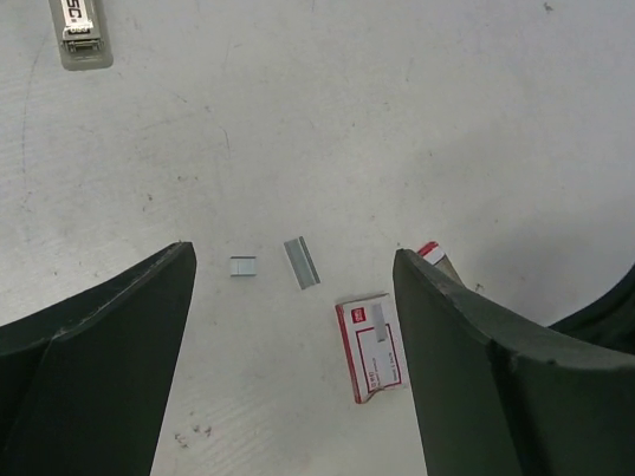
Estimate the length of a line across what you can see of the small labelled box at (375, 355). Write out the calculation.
Real size ≈ 6.3 cm
Endpoints: (363, 298), (383, 389)
Apparent size = sqrt((383 - 363)^2 + (389 - 298)^2) = 93 px
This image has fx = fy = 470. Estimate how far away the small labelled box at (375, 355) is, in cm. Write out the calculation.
Depth = focal length * real size / apparent size = 470 * 6.3 / 93 = 31.8 cm
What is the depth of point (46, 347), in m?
0.070
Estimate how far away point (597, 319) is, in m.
0.245
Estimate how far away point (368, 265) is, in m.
0.347
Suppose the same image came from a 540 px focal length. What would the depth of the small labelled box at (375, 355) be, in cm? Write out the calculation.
Depth = focal length * real size / apparent size = 540 * 6.3 / 93 = 36.6 cm
